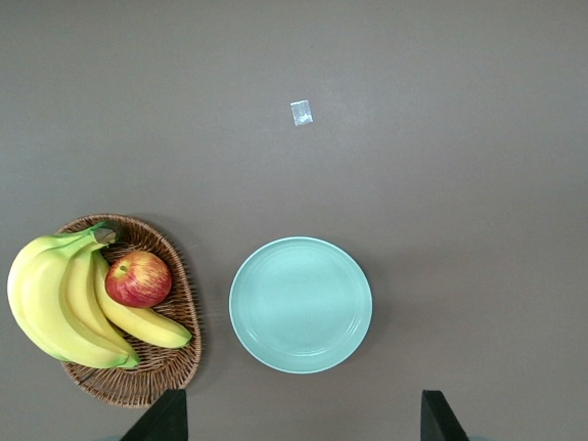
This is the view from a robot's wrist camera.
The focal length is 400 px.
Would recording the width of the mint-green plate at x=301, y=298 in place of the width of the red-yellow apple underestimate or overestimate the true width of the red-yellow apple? overestimate
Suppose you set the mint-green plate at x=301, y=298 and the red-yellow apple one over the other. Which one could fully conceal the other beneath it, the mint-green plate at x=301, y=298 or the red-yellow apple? the mint-green plate
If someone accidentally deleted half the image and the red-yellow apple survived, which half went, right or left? right
